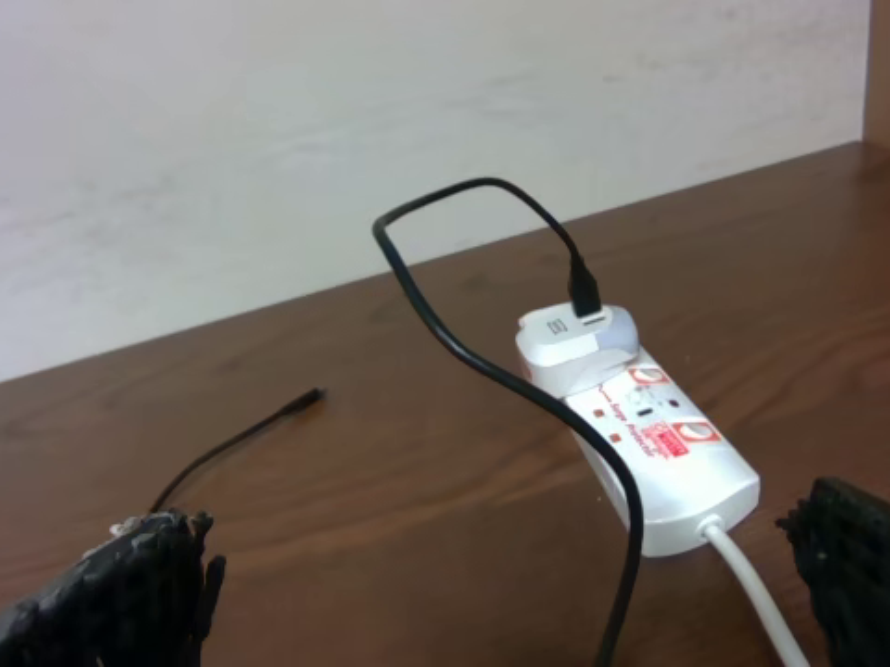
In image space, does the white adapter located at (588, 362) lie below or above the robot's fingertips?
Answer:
above
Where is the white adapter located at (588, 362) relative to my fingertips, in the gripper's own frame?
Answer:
6.1 centimeters to the right, 8.8 centimeters down, 23.4 centimeters forward
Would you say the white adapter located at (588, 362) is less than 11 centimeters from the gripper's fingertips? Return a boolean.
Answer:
false
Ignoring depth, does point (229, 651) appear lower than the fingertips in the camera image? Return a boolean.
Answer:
true
